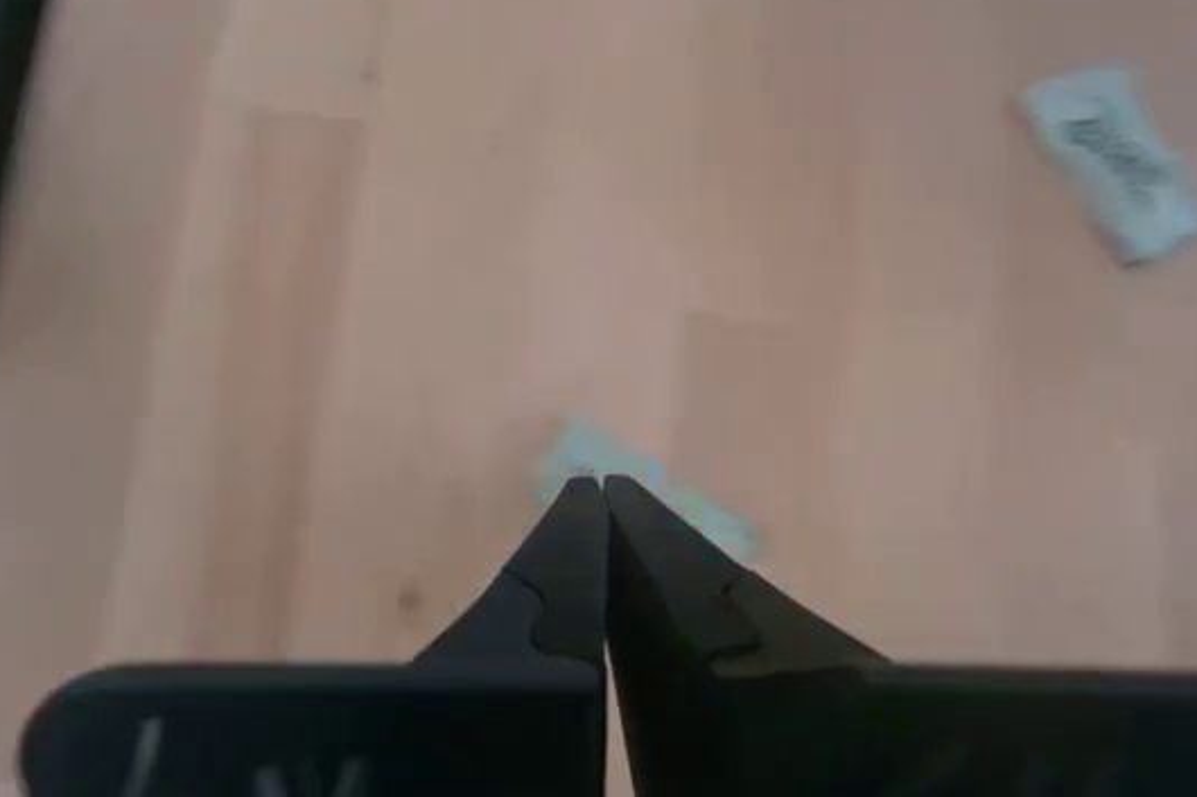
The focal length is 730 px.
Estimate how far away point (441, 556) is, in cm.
18.9
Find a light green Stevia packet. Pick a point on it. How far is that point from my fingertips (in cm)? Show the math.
Where the fingertips would meet: pixel (592, 516), depth ≈ 10.9 cm
Light green Stevia packet: pixel (1101, 141), depth ≈ 21.9 cm
Ahead = object depth − fingertip depth = 21.9 − 10.9 = 11.0 cm
Right of the fingertips ≈ 16.4 cm
Down from the fingertips ≈ -9.4 cm
Total distance = √(ahead² + right² + down²) = √(11.0² + 16.4² + (-9.4)²) = 21.9 cm
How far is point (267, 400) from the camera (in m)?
0.191
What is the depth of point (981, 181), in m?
0.216
